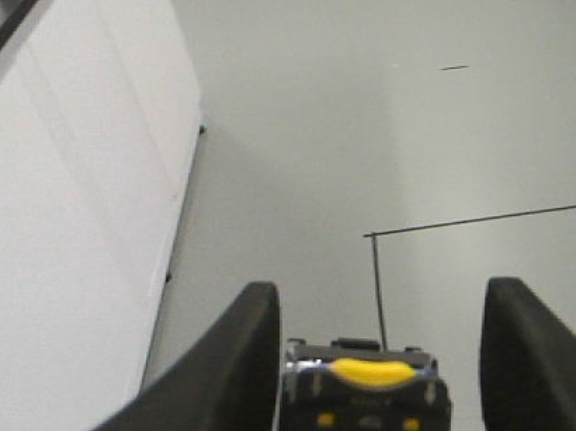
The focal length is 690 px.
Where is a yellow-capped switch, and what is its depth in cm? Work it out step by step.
Pixel: (375, 374)
Endpoints: (333, 371), (414, 375)
Apparent size = √((414 − 333)² + (375 − 371)²) = 81 px
True size ≈ 1.4 cm
Distance = focal length × true size ÷ apparent size = 690 × 1.4 ÷ 81 = 11.9 cm
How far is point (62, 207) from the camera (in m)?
1.123
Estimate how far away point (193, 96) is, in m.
2.056
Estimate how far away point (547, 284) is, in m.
1.469
